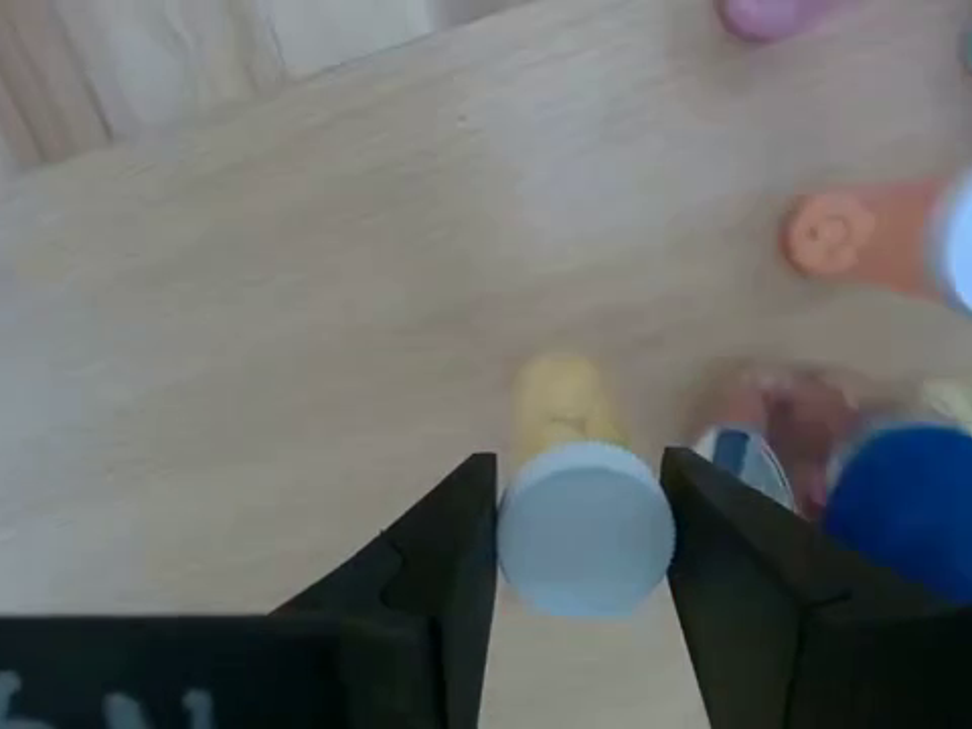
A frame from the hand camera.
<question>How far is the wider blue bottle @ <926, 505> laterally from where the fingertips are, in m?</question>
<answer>0.053 m right.</answer>
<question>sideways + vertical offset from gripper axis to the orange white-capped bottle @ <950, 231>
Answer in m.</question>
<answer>0.059 m right; 0.039 m up.</answer>
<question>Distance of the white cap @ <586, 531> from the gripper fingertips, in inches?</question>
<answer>0.8 in.</answer>
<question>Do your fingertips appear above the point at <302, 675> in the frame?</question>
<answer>Yes.</answer>
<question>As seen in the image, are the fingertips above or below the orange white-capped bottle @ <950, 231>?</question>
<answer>Below.</answer>
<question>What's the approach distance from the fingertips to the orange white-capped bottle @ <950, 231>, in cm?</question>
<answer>0.9 cm.</answer>
